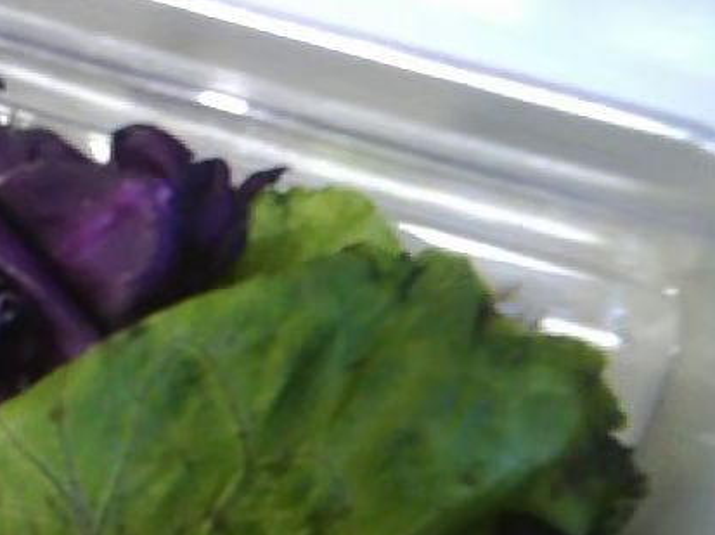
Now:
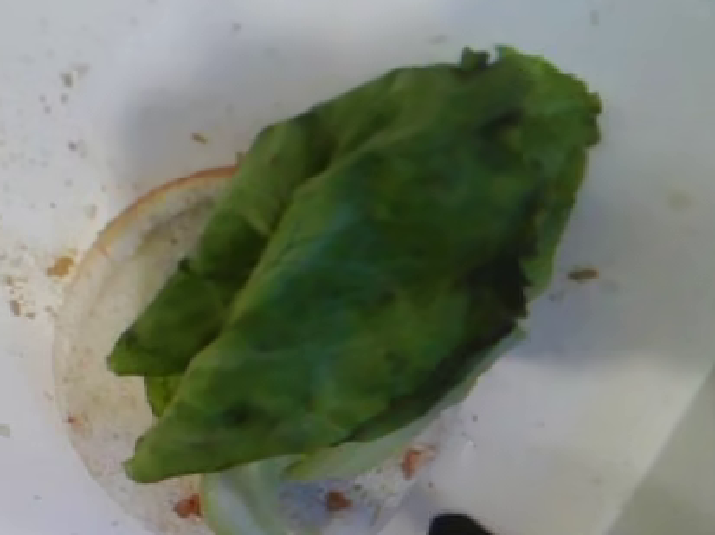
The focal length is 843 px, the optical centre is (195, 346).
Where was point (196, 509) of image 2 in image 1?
out of view
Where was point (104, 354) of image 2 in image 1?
out of view
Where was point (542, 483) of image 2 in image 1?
out of view
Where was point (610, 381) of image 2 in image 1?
out of view
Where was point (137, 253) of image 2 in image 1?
out of view
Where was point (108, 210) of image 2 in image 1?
out of view
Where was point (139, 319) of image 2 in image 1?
out of view
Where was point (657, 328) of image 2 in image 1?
out of view
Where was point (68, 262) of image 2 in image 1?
out of view
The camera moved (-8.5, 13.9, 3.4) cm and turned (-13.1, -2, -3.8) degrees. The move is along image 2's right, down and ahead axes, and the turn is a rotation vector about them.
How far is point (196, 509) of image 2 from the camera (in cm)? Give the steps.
In image 1: out of view, so can't triangulate
Depth by eye ≈ 19.4 cm
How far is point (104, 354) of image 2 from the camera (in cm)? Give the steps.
In image 1: out of view, so can't triangulate
Depth by eye ≈ 18.4 cm
